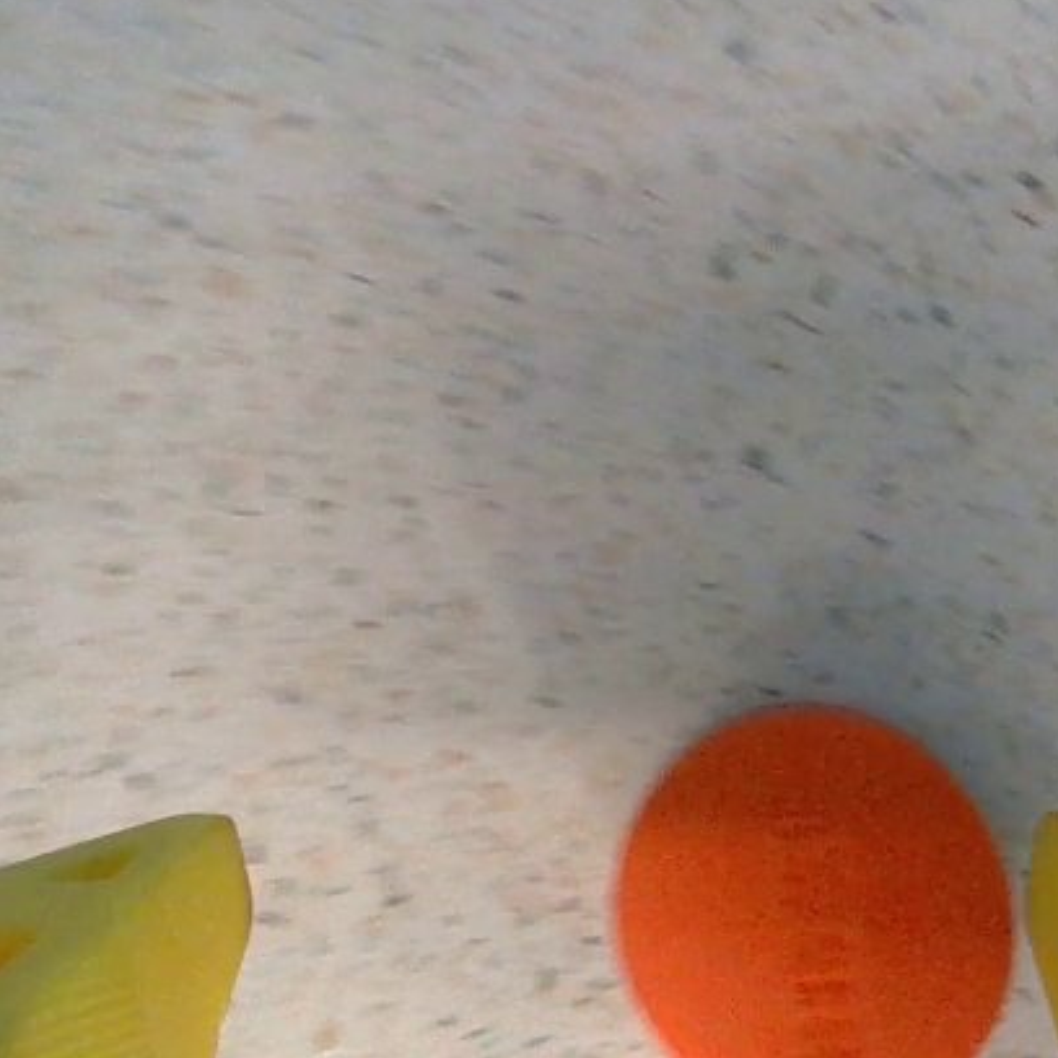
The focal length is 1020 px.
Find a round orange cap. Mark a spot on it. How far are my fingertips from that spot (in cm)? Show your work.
Where the fingertips would meet: at (636, 867), depth ≈ 9.3 cm
Round orange cap: at (815, 937), depth ≈ 12.7 cm
Forward = object depth − fingertip depth = 12.7 − 9.3 = 3.4 cm
Right of the fingertips ≈ 2.3 cm
Down from the fingertips ≈ 2.2 cm
Distance = √(forward² + right² + down²) = √(3.4² + 2.3² + 2.2²) = 4.7 cm
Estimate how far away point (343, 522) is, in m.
0.17
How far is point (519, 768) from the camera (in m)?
0.15
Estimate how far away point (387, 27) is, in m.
0.18
